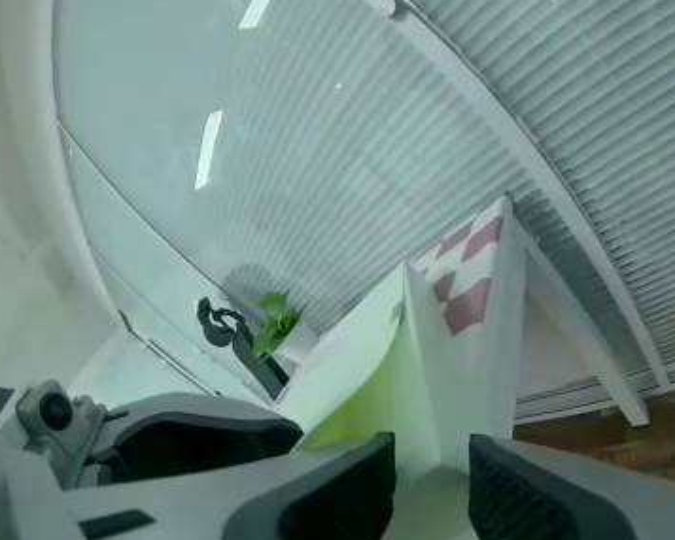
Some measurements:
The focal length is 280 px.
Input: Does the spot at (197, 176) lie beyond 150 centimetres of the camera? Return a boolean.
Output: False
Input: Which is further into the scene, the spot at (360, 293) or the spot at (592, 304)?
Output: spot at (360, 293)
Input: Report the depth value at the spot at (460, 321). (Unit: centimetres)
Output: 25.5
Input: Between the spot at (460, 321) and the spot at (197, 176), what's the distance (centimetres)?
Output: 84.3
Input: distance camera the spot at (203, 420)
(Unit: centimetres)
Output: 14.2
